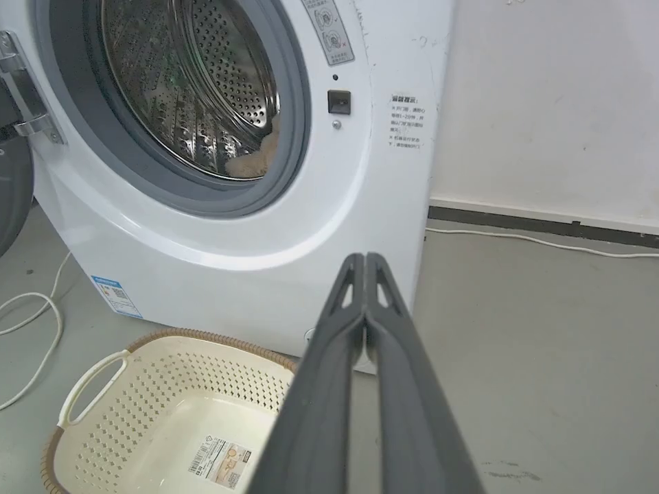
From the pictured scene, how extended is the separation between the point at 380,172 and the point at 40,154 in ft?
1.595

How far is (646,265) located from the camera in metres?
0.756

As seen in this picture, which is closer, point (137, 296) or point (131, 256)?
point (131, 256)

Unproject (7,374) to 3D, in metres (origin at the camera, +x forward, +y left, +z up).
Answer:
(0.668, 0.623, -0.248)

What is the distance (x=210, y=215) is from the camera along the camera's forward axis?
19.03 inches

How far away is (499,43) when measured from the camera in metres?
0.654

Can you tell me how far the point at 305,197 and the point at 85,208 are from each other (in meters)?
0.361

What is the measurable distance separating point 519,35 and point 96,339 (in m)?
1.066

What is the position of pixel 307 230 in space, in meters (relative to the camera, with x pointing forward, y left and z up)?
(0.435, 0.028, 0.021)

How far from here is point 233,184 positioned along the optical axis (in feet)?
1.701

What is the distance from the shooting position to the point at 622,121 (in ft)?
2.159

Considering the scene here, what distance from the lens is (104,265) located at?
61.8 centimetres

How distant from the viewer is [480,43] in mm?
665

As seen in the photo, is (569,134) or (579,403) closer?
(579,403)

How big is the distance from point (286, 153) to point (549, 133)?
0.672m

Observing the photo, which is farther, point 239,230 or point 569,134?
point 569,134

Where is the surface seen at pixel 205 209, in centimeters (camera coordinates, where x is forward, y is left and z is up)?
(47.2, 16.9, 5.2)

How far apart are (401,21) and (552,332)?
663 mm

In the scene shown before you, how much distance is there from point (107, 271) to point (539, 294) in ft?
2.893

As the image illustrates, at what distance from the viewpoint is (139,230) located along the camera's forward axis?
0.540 m

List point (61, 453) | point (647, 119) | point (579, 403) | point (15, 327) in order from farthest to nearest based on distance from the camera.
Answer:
point (15, 327)
point (647, 119)
point (579, 403)
point (61, 453)

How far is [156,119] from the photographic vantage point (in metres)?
0.550

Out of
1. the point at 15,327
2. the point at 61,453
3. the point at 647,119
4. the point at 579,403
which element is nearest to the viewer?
the point at 61,453
